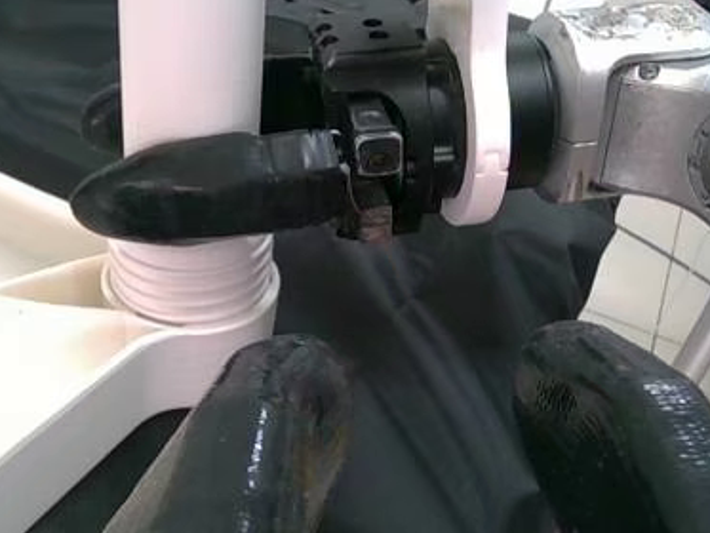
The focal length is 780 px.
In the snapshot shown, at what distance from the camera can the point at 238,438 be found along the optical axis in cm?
6.9

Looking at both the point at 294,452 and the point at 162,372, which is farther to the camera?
the point at 162,372

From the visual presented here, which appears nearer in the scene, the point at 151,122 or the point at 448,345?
the point at 151,122

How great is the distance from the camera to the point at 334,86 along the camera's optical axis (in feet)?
0.712

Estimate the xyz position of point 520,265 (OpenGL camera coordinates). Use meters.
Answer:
(0.075, 0.001, -0.348)

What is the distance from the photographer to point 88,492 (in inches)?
8.59

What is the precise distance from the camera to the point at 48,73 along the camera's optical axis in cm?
42.4

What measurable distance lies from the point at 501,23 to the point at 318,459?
0.159 meters

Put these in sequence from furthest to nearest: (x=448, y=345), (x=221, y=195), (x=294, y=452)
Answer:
(x=448, y=345), (x=221, y=195), (x=294, y=452)

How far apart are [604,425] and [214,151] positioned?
14.6 centimetres

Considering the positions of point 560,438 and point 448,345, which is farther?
point 448,345

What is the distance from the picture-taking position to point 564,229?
0.379 m

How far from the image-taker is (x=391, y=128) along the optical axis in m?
0.211

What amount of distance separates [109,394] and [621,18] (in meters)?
0.186

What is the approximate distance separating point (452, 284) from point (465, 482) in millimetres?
102

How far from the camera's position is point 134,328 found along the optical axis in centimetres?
23.1

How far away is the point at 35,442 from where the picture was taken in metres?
0.191

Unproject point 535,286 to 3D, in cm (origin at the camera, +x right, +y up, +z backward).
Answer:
(8.0, -0.9, -33.9)

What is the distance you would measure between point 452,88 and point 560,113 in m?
0.037

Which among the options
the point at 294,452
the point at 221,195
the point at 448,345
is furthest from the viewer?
the point at 448,345

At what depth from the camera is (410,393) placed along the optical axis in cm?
27.9

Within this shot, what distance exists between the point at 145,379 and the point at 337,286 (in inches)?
4.30

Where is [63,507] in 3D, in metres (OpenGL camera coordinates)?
(-0.081, -0.067, -0.213)
